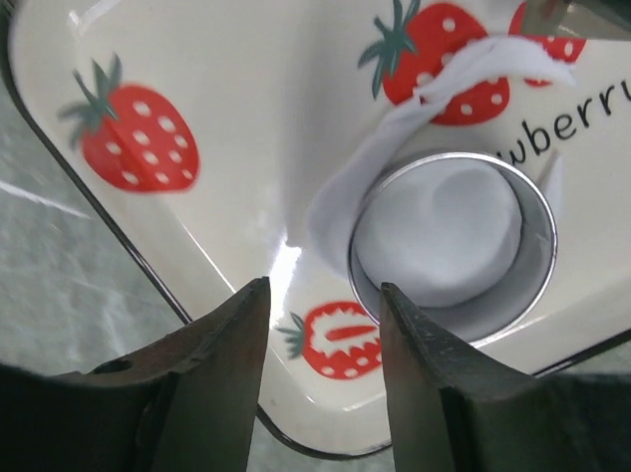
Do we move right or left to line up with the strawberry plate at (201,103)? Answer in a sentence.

In this image, the strawberry plate sits on the gripper's left.

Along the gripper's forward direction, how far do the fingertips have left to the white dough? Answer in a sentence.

The forward distance from the fingertips along the tool axis to the white dough is 4.3cm.

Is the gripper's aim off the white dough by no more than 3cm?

no

